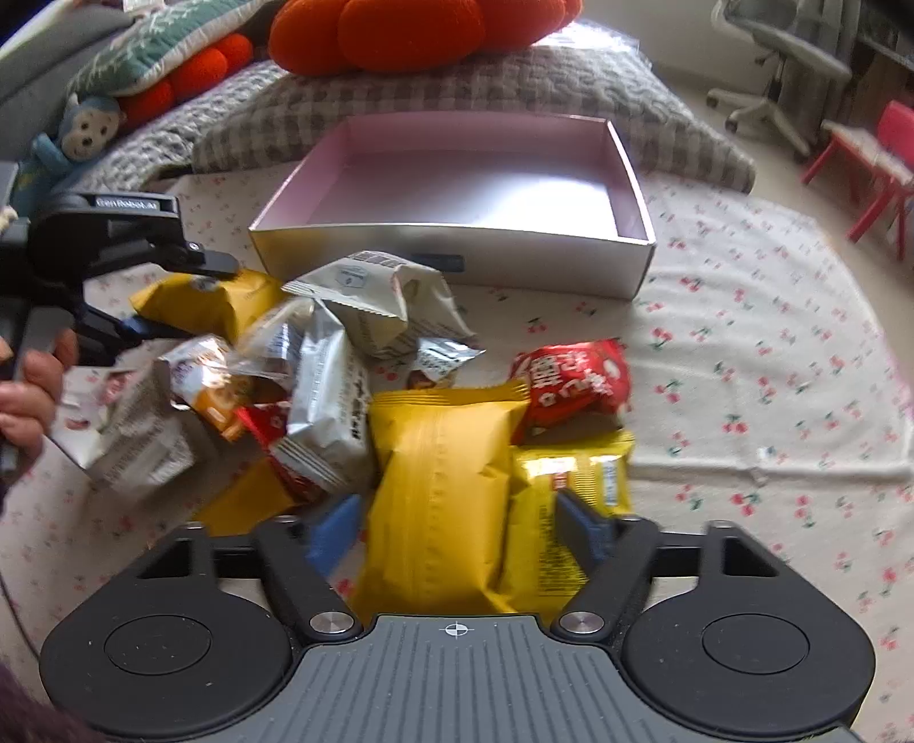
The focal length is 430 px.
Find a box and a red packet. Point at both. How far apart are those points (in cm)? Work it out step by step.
Box: at (458, 170), depth ~ 34.3 cm
Red packet: at (572, 380), depth ~ 18.2 cm
Gap across the image ~ 19.9 cm
Depth gap = 34.3 - 18.2 = 16.1 cm
Distance = sqrt(gap across the image**2 + depth gap**2) = sqrt(19.9**2 + 16.1**2) = 25.6 cm
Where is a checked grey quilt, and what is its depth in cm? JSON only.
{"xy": [400, 103], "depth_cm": 35.0}
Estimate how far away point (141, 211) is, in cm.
15.7
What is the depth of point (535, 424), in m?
0.19
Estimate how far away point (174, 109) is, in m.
0.47
